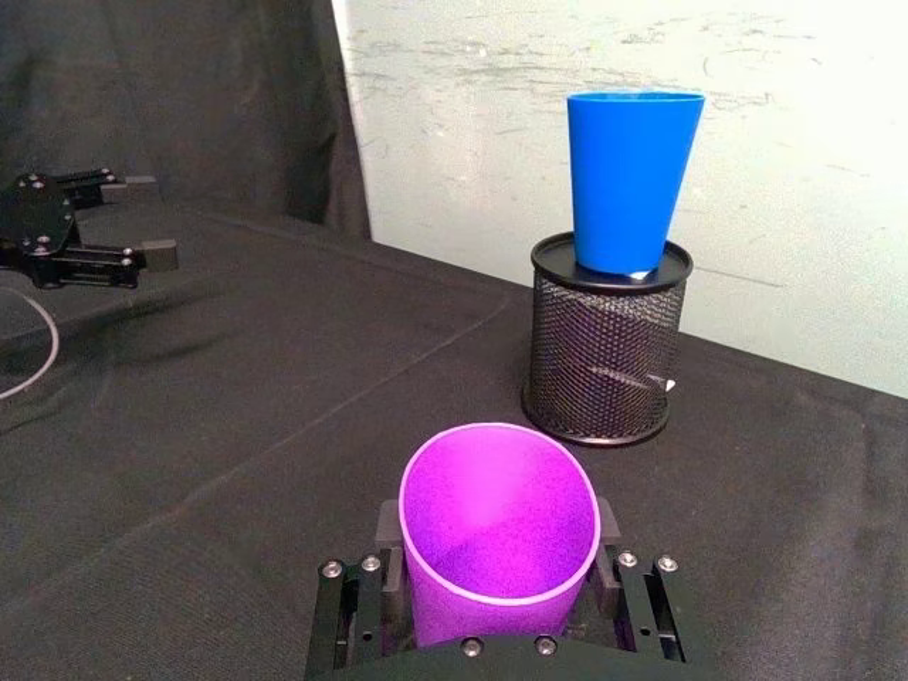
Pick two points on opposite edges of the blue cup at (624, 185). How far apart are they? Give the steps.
Real span ~ 5.1 cm
Opposite edges: (572, 185), (681, 185)
Span in the image = 681 - 572 = 109 px
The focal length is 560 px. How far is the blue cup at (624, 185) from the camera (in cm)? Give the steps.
Depth = focal length * real span / span in the image = 560 * 5.1 / 109 = 26.2 cm
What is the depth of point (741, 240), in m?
0.625
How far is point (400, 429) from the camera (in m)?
0.329
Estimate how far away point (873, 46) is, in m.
0.487
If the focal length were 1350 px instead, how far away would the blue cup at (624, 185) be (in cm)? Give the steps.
Depth = focal length * real span / span in the image = 1350 * 5.1 / 109 = 63.2 cm
